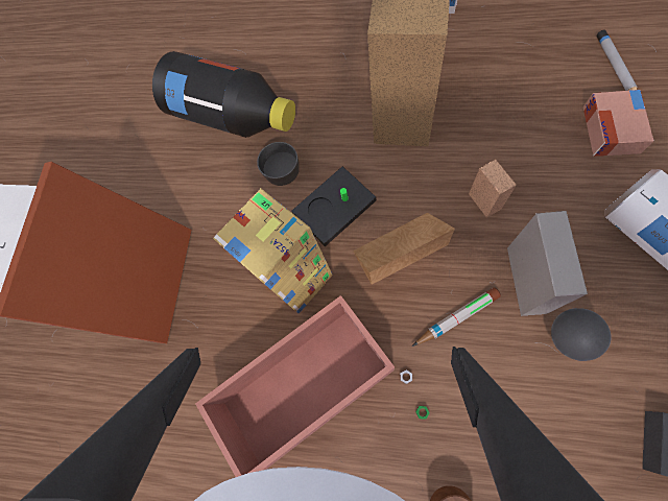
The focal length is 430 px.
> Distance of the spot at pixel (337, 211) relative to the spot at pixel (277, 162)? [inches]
3.4
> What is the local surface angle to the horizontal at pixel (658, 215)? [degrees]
37
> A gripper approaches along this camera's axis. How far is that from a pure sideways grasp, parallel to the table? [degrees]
70
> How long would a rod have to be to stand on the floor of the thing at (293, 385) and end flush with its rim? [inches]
1.9
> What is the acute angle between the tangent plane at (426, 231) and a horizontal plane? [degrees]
49
